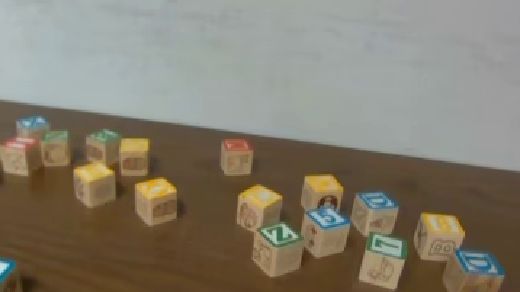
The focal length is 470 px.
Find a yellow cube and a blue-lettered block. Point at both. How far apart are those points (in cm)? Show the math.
Yellow cube: at (157, 193), depth ≈ 42.3 cm
Blue-lettered block: at (474, 273), depth ≈ 35.3 cm
Difference in the image plane ≈ 25.4 cm
Depth difference = 42.3 - 35.3 = 7.0 cm
Total distance = √(difference in the image plane² + depth difference²) = √(25.4² + 7.0²) = 26.3 cm
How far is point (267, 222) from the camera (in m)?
0.429
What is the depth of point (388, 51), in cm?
54.7
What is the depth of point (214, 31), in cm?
57.7
